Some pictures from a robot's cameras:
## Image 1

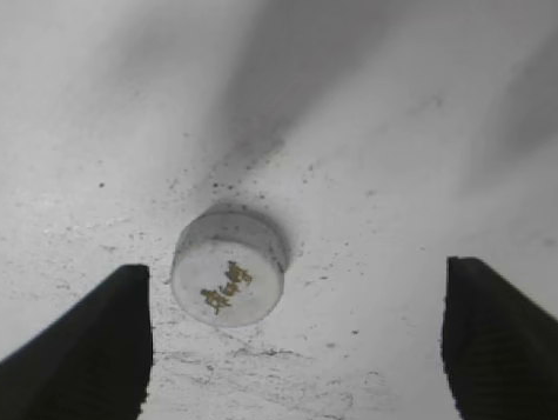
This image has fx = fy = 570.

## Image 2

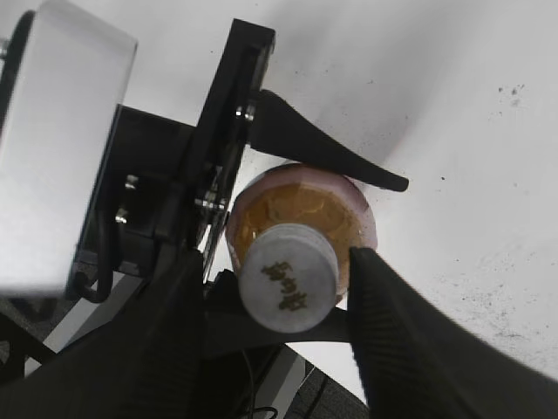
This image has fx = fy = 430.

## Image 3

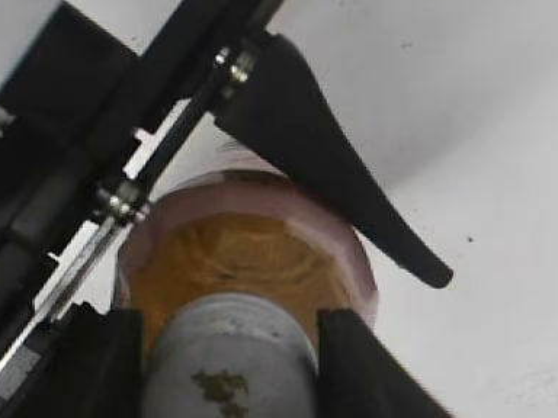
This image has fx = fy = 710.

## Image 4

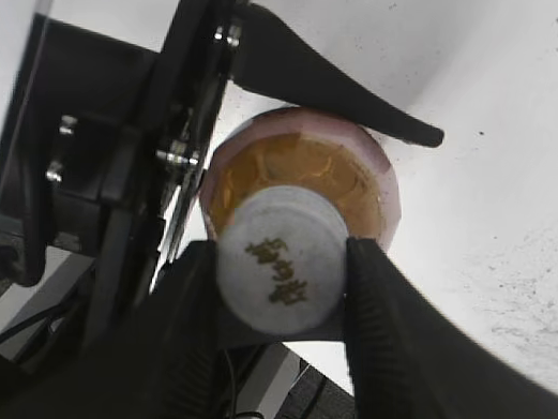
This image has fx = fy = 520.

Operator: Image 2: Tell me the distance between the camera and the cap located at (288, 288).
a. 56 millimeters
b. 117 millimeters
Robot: b.
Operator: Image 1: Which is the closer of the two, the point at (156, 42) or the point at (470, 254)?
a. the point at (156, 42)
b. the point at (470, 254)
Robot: a.
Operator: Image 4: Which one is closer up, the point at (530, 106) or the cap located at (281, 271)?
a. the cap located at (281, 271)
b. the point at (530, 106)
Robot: a.
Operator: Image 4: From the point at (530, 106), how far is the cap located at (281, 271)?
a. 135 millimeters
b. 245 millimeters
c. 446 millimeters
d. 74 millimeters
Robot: b.
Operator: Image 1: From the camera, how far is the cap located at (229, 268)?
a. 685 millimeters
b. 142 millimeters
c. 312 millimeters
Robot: b.
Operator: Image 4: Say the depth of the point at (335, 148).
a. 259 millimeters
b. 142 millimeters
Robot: b.
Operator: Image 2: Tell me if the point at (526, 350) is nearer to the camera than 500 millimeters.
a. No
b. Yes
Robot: b.
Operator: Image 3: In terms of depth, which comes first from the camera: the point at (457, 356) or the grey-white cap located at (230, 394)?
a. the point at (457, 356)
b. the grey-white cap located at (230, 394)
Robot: b.
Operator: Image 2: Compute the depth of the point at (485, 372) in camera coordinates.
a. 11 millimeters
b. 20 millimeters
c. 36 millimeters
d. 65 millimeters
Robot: d.
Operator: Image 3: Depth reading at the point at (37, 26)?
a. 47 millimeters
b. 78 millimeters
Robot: b.
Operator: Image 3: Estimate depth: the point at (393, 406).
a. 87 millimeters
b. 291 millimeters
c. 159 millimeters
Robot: a.
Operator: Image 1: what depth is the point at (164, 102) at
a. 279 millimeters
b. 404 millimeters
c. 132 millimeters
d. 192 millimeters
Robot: c.
